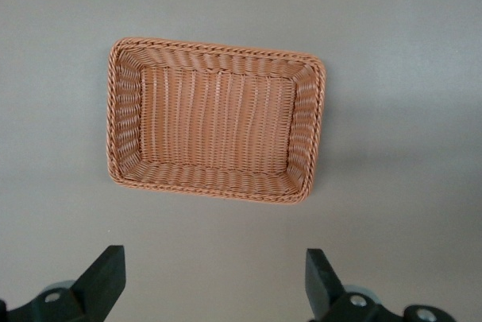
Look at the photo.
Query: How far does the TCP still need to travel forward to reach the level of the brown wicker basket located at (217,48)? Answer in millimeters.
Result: 333 mm
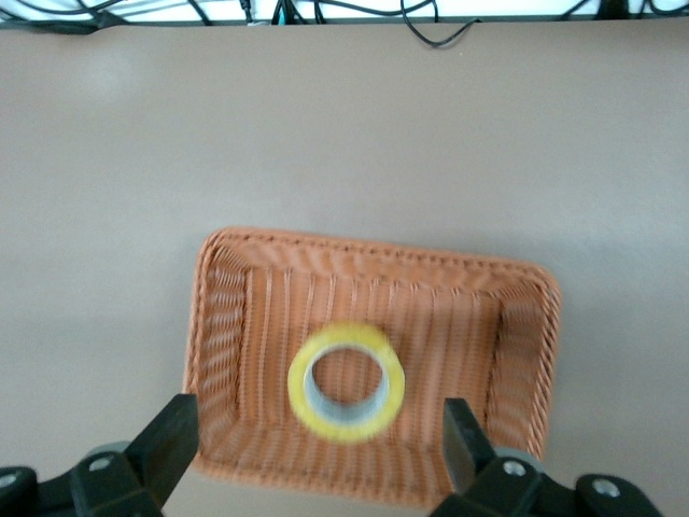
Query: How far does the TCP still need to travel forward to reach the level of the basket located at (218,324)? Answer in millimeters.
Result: 257 mm
